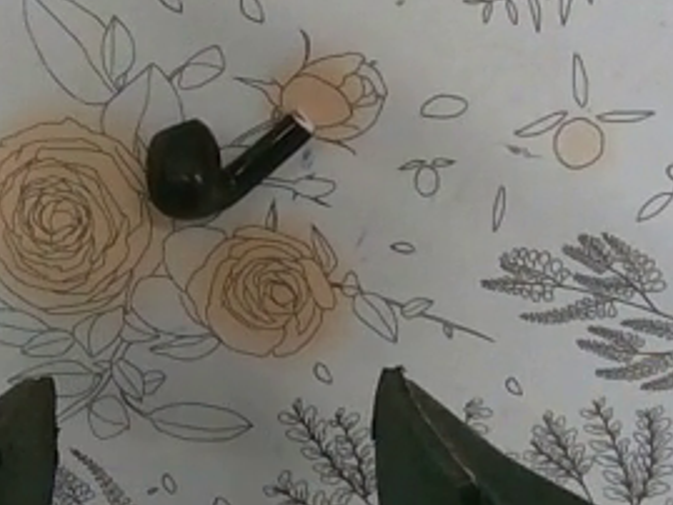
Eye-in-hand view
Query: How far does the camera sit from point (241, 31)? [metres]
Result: approx. 0.181 metres
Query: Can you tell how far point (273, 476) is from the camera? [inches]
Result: approx. 8.0 inches
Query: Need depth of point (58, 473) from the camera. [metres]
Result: approx. 0.201 metres
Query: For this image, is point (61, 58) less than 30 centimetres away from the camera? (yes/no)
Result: yes
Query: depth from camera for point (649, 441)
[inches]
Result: approx. 8.0 inches
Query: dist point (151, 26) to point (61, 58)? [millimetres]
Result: approx. 18 millimetres
